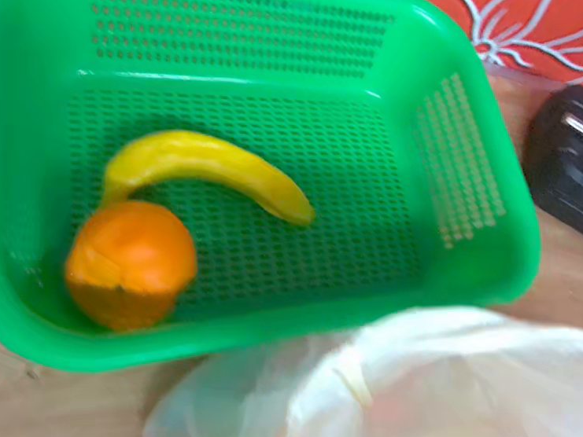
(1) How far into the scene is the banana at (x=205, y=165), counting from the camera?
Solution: 0.399m
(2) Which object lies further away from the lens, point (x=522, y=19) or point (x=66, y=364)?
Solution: Point (x=522, y=19)
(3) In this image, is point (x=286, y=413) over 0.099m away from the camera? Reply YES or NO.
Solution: YES
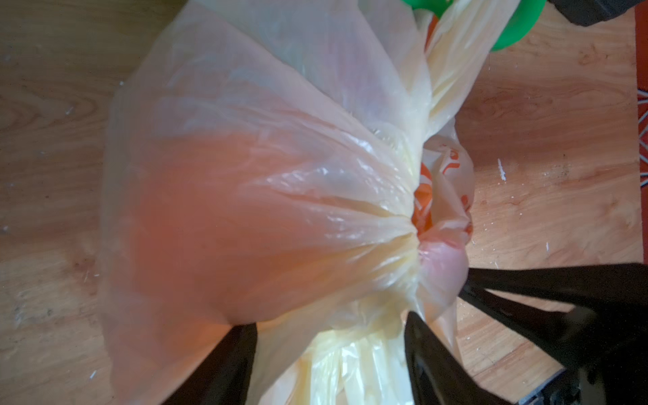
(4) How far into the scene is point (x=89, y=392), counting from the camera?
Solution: 0.149m
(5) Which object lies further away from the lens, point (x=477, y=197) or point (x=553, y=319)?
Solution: Point (x=477, y=197)
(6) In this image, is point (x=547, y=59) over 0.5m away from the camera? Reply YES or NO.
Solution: NO
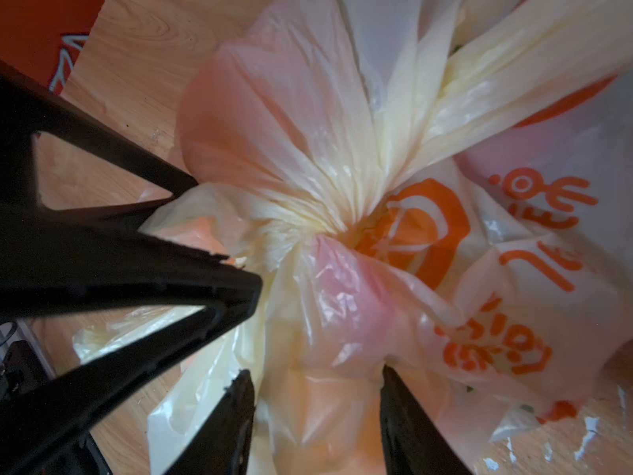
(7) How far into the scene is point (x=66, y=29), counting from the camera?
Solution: 0.381m
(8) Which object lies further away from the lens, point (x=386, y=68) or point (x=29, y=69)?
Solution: Point (x=29, y=69)
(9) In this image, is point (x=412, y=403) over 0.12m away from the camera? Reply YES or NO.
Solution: NO
